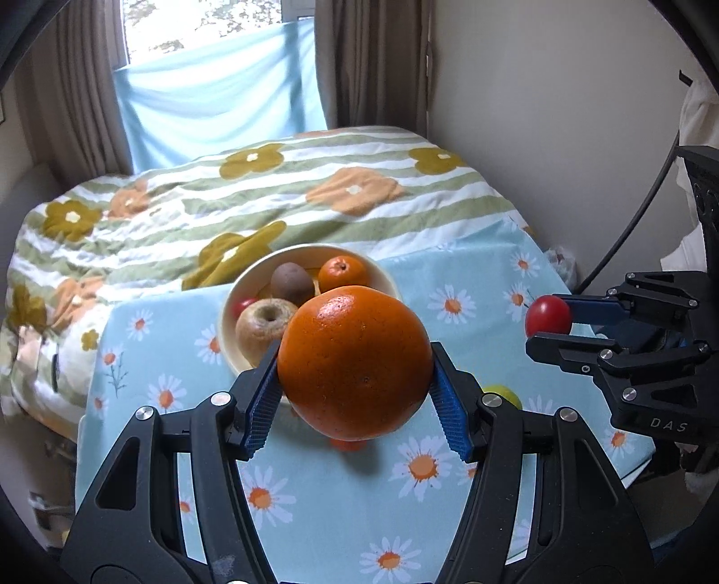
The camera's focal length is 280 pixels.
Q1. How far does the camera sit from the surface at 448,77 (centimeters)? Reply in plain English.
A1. The distance from the camera to the surface at 448,77 is 99.0 centimeters.

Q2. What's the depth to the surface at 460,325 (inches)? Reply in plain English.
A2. The camera is separated from the surface at 460,325 by 12.0 inches.

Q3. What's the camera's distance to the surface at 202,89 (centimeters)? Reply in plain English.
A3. The camera sees the surface at 202,89 at a depth of 100.6 centimeters.

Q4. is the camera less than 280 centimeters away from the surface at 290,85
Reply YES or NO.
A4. YES

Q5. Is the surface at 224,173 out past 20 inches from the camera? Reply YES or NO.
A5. YES

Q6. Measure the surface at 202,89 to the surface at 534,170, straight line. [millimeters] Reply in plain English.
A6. In the real scene, the surface at 202,89 and the surface at 534,170 are separated by 1528 millimeters, point to point.

